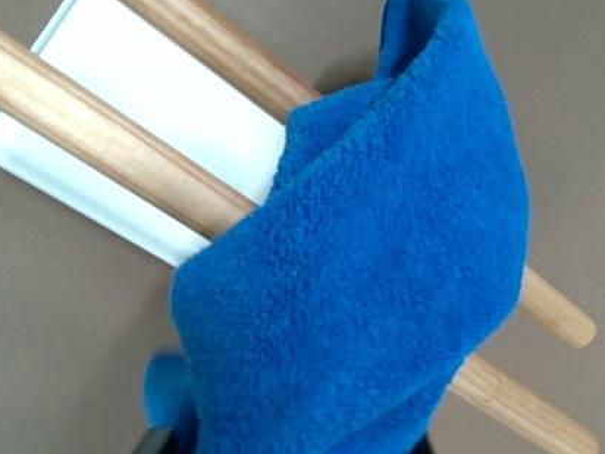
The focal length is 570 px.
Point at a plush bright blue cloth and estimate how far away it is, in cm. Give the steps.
Pixel: (331, 318)
Edges: (251, 214), (457, 366)
Size in pixels = √((457 − 251)² + (366 − 214)²) = 256 px
Real size ≈ 6.1 cm
Distance from the camera = focal length × real size ÷ size in pixels = 570 × 6.1 ÷ 256 = 13.6 cm
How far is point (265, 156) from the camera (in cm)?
27.3
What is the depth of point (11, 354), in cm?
25.4
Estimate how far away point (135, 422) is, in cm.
27.7
